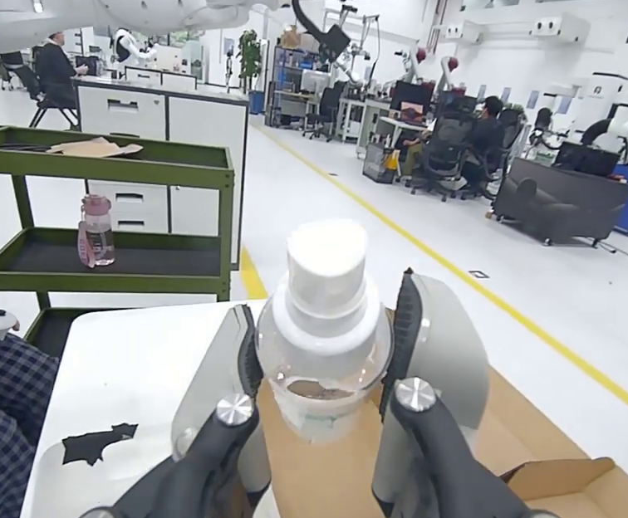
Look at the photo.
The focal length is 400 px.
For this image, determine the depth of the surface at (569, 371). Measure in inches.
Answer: 65.5 in
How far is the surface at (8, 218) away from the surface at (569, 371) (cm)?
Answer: 322.7 cm
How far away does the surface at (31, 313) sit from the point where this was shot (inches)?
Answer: 63.8 in
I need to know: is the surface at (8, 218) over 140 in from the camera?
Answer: no
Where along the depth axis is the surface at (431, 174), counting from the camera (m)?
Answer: 4.453 m
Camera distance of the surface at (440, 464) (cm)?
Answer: 7.0 cm
